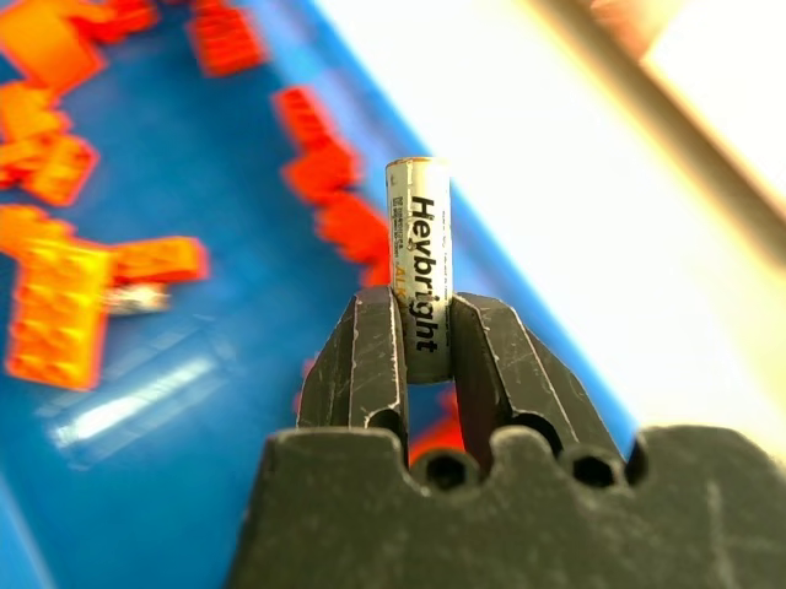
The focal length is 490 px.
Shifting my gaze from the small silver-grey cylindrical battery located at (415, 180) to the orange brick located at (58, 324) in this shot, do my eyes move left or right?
left
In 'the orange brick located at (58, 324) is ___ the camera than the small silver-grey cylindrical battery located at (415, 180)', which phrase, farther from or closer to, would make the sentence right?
farther from
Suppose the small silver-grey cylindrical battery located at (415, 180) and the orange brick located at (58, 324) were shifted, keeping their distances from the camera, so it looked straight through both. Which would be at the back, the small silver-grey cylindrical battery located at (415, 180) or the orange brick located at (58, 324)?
the orange brick
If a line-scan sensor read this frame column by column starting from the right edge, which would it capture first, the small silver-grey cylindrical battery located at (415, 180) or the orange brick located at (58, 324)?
the small silver-grey cylindrical battery
